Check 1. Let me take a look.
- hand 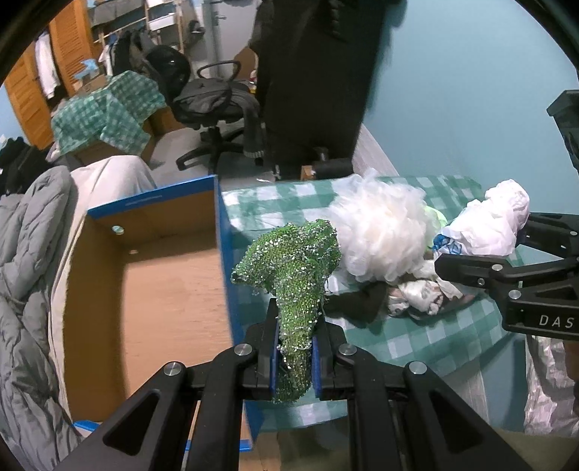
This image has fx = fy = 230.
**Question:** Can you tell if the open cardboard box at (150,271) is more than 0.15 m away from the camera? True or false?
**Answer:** true

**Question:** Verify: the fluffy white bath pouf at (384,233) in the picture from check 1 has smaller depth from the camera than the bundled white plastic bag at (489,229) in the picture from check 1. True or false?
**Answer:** false

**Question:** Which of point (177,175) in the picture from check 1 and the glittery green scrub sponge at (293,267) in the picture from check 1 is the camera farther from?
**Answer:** point (177,175) in the picture from check 1

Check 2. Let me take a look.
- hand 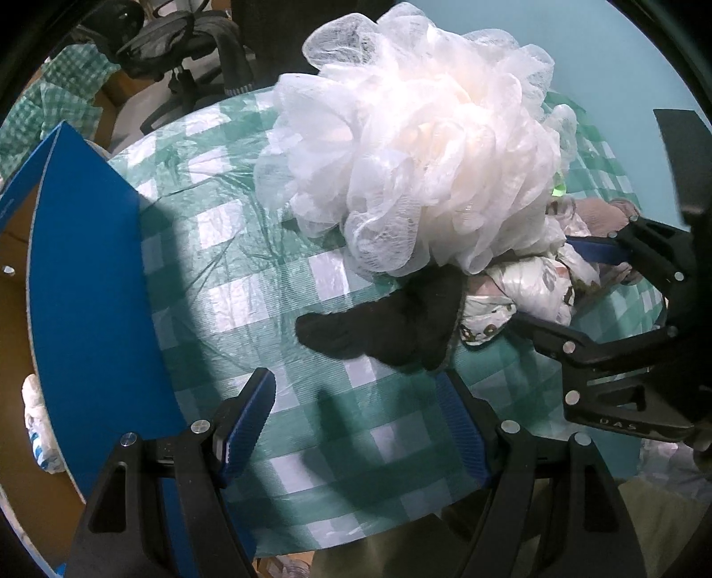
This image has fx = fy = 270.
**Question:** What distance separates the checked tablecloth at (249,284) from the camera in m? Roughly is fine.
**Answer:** 0.17 m

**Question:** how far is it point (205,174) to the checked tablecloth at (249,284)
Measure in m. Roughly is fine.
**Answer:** 0.10 m

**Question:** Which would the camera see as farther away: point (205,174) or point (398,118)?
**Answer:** point (205,174)

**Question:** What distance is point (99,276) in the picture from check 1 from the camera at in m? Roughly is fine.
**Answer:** 0.26 m

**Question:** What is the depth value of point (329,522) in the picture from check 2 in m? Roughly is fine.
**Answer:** 0.15 m

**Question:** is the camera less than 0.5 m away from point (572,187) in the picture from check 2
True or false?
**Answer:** true

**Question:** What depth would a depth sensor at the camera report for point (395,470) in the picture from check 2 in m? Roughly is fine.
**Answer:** 0.16 m

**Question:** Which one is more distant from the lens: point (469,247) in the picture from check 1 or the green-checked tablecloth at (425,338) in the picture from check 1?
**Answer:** the green-checked tablecloth at (425,338) in the picture from check 1

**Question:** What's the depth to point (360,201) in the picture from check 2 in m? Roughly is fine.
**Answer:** 0.09 m

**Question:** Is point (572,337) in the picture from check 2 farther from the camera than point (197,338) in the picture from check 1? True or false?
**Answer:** false

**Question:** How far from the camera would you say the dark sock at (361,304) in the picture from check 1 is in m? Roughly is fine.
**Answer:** 0.27 m

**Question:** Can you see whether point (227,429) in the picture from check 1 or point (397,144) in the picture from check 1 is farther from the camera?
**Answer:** point (397,144) in the picture from check 1

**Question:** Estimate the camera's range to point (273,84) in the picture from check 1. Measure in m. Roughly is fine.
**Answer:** 0.84 m

